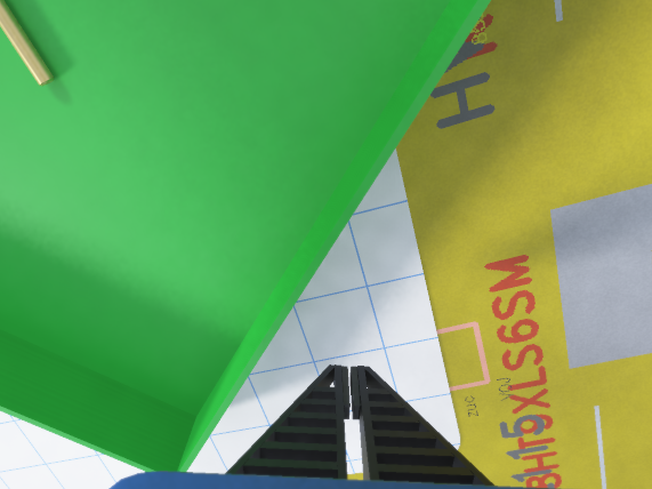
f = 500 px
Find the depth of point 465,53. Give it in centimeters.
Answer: Approx. 13.5 centimeters
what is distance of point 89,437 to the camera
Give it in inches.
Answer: Approx. 6.3 inches
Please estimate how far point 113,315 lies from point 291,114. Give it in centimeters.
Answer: Approx. 9.5 centimeters
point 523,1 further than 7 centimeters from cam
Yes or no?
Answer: Yes
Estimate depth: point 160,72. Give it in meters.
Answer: Approx. 0.136 meters
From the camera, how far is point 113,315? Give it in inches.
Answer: Approx. 6.7 inches
